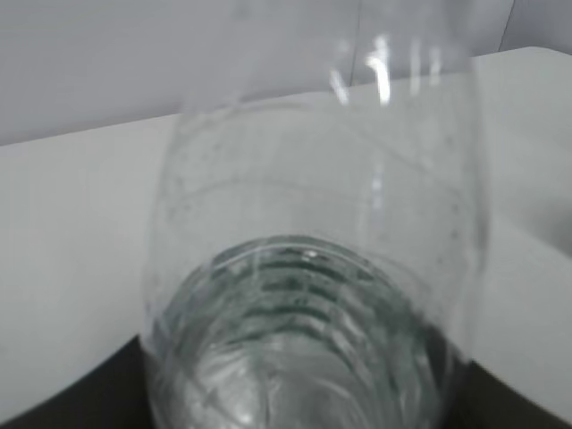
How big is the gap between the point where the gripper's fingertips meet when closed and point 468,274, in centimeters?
14.8

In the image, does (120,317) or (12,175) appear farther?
(12,175)

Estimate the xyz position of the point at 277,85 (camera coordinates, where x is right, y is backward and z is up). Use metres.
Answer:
(-0.009, -0.454, 0.118)

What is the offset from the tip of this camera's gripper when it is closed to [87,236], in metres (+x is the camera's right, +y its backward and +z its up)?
(-0.107, -0.113, 0.012)

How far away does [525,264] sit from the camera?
243 mm

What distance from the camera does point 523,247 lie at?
0.838 ft

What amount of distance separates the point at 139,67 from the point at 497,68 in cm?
46.2

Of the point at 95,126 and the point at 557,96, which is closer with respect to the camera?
the point at 95,126

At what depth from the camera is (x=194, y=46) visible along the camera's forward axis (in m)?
0.377

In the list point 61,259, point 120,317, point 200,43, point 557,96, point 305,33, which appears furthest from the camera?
point 557,96

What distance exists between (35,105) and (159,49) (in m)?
0.103

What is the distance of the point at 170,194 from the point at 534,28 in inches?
25.37

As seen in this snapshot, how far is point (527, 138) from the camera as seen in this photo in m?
0.393

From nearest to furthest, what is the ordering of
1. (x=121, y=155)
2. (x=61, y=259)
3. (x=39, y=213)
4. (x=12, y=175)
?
(x=61, y=259)
(x=39, y=213)
(x=12, y=175)
(x=121, y=155)

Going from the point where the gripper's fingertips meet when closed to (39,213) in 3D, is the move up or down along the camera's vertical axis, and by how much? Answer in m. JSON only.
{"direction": "up", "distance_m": 0.024}

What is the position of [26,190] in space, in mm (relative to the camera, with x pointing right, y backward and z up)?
(-154, -263, 5)

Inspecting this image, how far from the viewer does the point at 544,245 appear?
25.9cm

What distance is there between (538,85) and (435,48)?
0.445 ft

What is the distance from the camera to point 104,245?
0.229 meters

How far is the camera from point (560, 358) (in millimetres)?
190

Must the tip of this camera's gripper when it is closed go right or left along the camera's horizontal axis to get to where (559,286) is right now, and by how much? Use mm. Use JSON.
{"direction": "right", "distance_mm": 139}

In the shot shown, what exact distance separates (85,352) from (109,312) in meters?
0.115

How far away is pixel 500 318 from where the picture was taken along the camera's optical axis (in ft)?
0.679

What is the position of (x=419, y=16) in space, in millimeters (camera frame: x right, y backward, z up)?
(164, -543, 225)

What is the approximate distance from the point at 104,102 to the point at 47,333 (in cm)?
22.3

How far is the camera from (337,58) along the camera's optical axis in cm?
49.2

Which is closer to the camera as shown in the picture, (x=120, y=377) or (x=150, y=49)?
(x=120, y=377)
